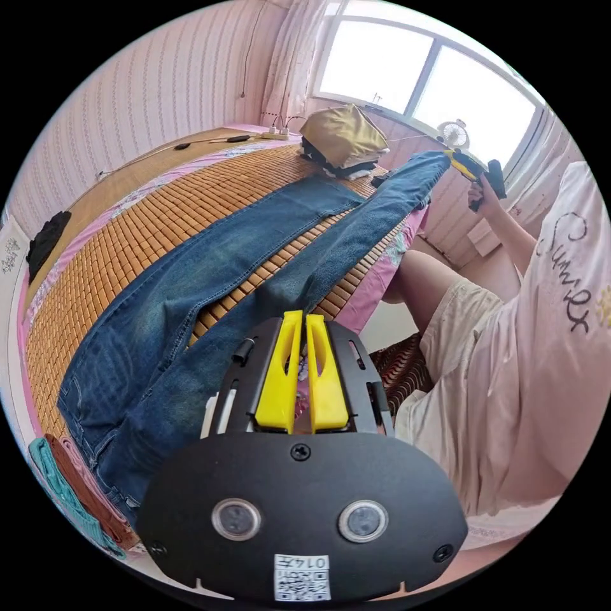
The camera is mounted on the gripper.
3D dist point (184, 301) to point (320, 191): 75.5 cm.
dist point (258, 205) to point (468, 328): 81.7 cm.
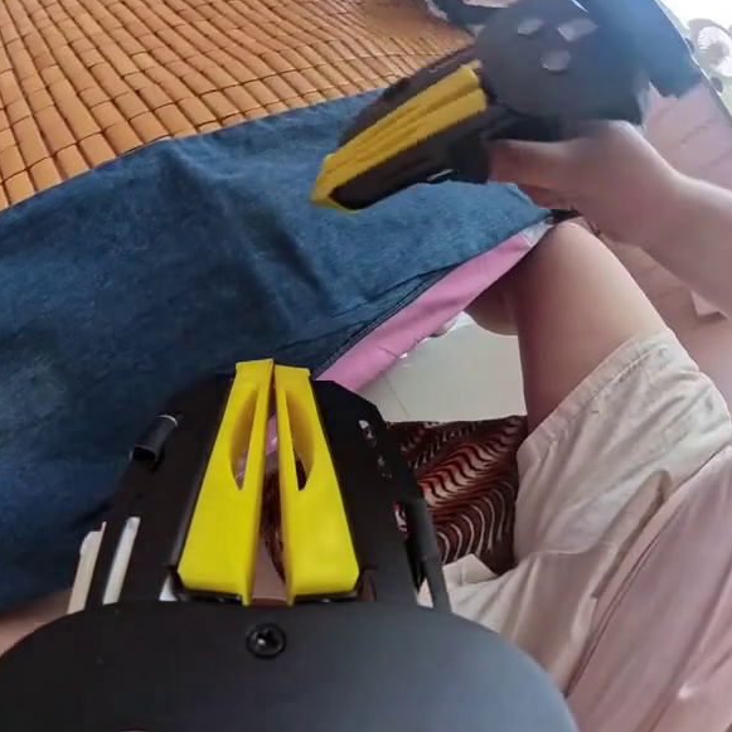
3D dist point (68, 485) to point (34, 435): 5.2 cm.
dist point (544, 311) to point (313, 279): 37.6 cm.
